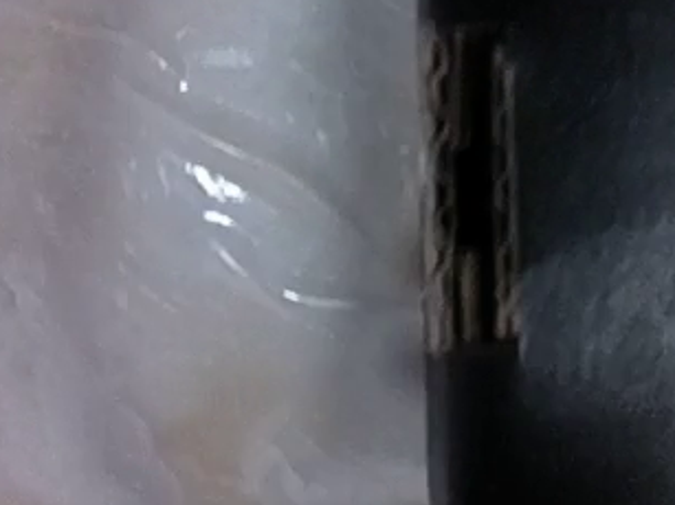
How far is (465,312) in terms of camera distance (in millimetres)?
93

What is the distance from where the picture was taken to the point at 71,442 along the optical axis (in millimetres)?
107

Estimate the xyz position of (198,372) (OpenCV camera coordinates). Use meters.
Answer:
(-0.019, 0.016, 0.104)

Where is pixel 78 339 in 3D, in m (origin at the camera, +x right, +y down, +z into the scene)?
(-0.036, 0.012, 0.105)

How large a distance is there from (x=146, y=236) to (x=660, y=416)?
71 mm

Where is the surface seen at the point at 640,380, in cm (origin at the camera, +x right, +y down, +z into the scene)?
(3.7, 1.7, 9.1)

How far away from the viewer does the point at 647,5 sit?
0.280 feet

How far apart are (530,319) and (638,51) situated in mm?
35

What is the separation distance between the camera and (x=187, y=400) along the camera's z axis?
0.342 ft

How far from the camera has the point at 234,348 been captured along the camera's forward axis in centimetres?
10.2

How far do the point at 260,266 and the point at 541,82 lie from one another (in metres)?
0.042

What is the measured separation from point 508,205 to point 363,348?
2.7 cm

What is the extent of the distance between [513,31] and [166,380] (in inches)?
2.53

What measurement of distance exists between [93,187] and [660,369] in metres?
0.077

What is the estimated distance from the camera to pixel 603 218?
88 mm

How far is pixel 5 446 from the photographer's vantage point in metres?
0.109

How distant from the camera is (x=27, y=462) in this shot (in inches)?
4.28

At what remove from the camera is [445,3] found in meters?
0.088
